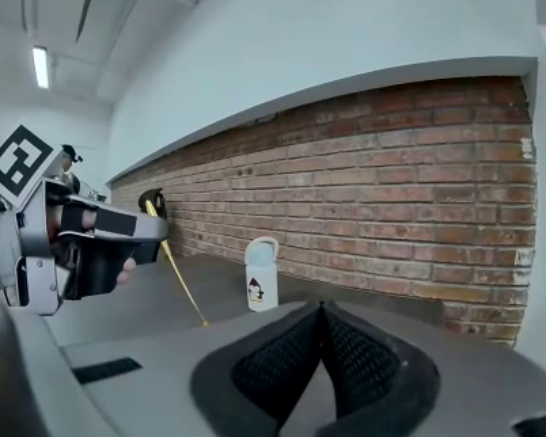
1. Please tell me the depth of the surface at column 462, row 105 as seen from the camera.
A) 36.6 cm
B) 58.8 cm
A)
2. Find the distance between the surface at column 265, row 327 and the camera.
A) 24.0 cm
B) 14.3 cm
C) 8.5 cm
C)
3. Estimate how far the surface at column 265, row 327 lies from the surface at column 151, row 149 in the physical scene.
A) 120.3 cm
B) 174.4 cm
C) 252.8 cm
B)
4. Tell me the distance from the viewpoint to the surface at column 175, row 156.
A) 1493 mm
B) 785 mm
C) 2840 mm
A)
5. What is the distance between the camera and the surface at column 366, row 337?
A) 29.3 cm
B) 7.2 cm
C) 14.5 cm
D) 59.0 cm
B)
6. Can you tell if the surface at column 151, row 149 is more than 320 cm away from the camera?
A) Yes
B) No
B)
